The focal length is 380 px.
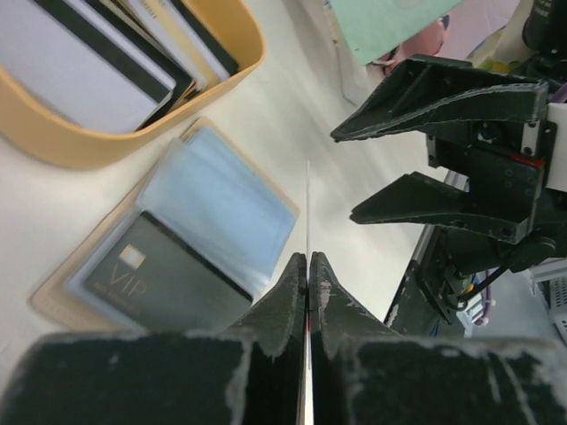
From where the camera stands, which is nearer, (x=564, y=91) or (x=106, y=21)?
(x=106, y=21)

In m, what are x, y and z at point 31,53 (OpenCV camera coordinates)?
(-0.116, -0.074, 0.186)

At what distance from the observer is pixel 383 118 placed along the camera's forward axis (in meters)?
0.241

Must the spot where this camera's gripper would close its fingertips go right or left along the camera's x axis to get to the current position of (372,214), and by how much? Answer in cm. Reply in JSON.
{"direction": "right", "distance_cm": 5.8}

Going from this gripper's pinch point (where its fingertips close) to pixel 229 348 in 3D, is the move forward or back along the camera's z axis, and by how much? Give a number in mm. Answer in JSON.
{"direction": "back", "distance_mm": 116}

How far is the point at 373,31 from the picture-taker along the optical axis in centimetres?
34.3

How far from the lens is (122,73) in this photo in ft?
0.680

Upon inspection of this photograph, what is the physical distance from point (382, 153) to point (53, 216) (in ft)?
1.193

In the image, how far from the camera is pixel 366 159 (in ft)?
1.403

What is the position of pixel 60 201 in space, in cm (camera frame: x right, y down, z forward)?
(-10.9, -0.5, 19.6)

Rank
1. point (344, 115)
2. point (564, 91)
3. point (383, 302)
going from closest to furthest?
point (564, 91), point (383, 302), point (344, 115)

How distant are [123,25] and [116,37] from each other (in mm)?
18

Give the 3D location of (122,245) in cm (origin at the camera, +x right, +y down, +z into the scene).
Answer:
(-8.0, 1.7, 19.9)

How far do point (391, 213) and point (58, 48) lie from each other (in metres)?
0.224

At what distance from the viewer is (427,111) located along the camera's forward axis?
0.740 ft

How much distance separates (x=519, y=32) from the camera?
27.5 cm

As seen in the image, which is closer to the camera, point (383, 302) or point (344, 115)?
point (383, 302)

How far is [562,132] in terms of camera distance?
21.8 cm

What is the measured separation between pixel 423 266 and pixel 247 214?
243mm

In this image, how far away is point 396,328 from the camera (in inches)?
13.71

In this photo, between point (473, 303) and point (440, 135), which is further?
point (473, 303)

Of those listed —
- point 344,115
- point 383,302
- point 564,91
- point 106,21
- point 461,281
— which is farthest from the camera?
point 461,281

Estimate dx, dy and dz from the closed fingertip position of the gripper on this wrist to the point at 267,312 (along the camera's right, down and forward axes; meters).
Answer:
(-0.014, 0.004, -0.061)

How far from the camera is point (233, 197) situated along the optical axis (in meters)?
0.259

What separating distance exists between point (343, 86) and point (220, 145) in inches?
9.49

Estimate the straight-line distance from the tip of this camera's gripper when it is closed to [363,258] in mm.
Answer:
218

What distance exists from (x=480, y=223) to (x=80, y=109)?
0.257 m
